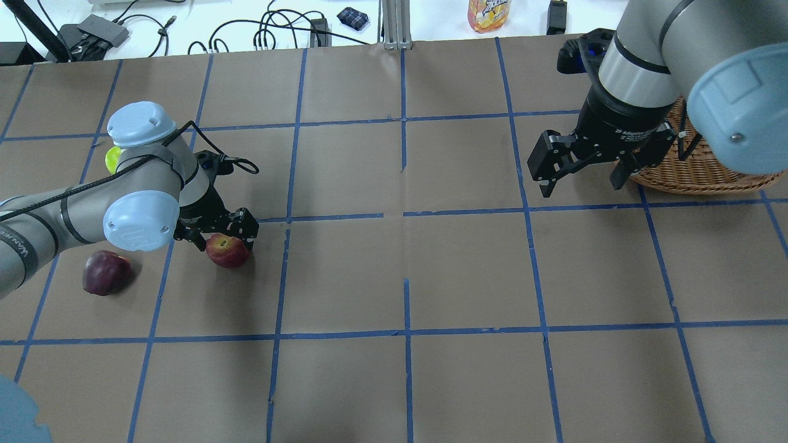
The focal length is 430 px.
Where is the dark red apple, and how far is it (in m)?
(104, 272), 0.797 m
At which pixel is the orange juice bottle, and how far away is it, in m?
(482, 15), 1.146 m
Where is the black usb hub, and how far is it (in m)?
(99, 28), 1.235 m
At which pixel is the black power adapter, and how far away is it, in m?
(556, 15), 1.158 m
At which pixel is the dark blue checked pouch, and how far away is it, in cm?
(355, 19), 120.8 cm
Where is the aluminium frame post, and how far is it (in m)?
(395, 13), 0.975 m
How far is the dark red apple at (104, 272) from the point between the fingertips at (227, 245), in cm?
22.5
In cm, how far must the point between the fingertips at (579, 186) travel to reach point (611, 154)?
7.9
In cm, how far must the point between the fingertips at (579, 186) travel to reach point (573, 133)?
10.7
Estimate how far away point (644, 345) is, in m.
0.754
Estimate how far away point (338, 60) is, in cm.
106.8
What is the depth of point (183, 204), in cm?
65.6
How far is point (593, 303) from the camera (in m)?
0.793
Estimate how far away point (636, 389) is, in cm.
72.8
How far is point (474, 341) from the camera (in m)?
0.771
